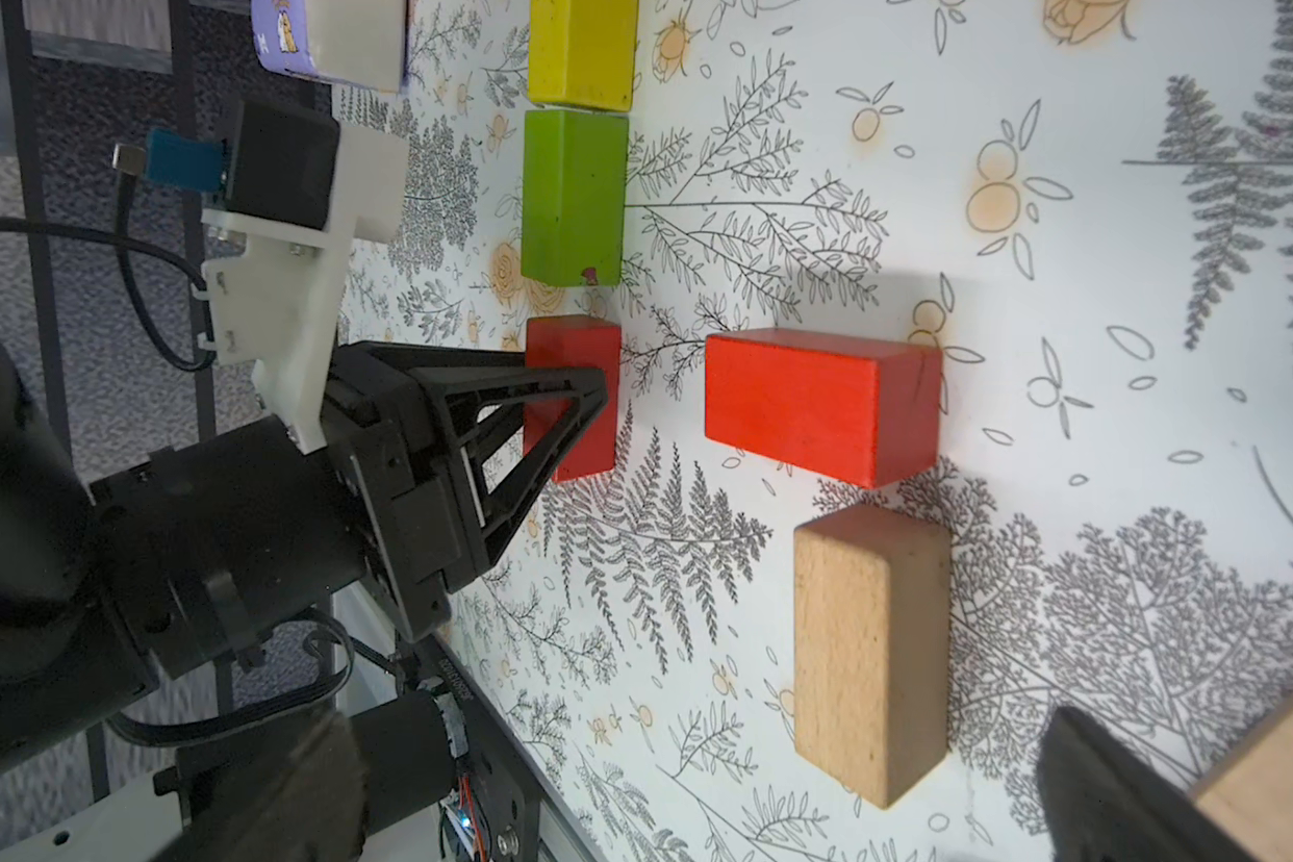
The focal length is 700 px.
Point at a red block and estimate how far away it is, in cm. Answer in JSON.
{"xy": [820, 402], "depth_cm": 17.3}
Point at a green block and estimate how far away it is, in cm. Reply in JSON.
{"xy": [578, 146], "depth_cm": 25.8}
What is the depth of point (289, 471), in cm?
20.0
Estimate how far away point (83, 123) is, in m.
0.492
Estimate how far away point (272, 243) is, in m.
0.194
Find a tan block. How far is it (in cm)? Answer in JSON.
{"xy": [869, 554], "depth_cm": 16.6}
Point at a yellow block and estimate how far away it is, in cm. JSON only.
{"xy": [578, 54], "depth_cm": 25.0}
